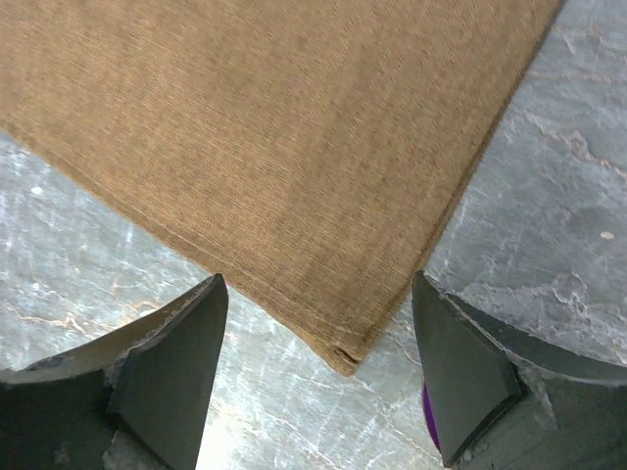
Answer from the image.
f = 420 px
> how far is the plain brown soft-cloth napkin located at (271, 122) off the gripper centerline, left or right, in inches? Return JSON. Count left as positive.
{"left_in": 0.9}
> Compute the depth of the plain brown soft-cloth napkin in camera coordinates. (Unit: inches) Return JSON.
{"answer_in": 7.5}
